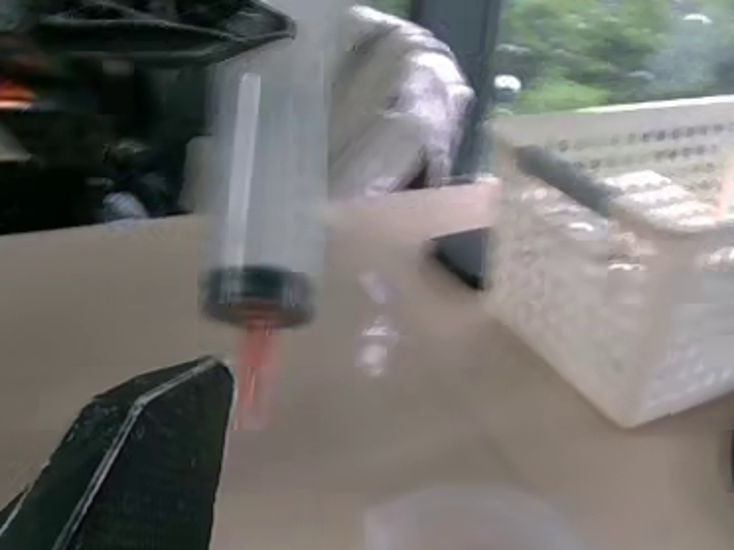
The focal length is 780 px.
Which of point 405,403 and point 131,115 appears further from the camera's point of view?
point 405,403

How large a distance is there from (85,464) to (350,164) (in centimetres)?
88.2

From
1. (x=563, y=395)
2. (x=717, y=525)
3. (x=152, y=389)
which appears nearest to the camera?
(x=152, y=389)

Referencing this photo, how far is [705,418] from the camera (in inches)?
16.83

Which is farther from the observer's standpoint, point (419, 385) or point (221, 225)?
point (419, 385)

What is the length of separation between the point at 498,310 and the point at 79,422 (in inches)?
16.96

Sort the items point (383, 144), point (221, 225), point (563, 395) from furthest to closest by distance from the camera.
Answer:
point (383, 144) > point (563, 395) > point (221, 225)

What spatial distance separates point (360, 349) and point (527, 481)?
0.144m

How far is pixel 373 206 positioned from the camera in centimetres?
68.0

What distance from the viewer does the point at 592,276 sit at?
1.301 feet

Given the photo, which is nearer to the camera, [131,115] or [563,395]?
[131,115]

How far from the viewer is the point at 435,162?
997mm

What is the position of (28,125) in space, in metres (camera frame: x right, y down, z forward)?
(-0.105, -0.046, 0.251)

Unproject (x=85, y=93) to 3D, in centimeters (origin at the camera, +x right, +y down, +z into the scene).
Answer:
(-8.7, -5.6, 25.0)

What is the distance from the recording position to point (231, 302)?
225 millimetres

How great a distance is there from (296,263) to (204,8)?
0.273 feet

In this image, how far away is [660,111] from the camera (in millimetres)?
507

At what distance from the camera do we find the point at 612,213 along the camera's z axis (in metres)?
0.367

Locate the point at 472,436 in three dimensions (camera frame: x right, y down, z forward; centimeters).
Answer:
(5.9, 8.9, 41.3)

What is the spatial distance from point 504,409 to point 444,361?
0.181ft

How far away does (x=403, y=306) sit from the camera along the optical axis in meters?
0.530

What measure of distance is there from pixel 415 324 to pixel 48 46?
31.8 cm

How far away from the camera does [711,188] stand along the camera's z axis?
1.747 feet
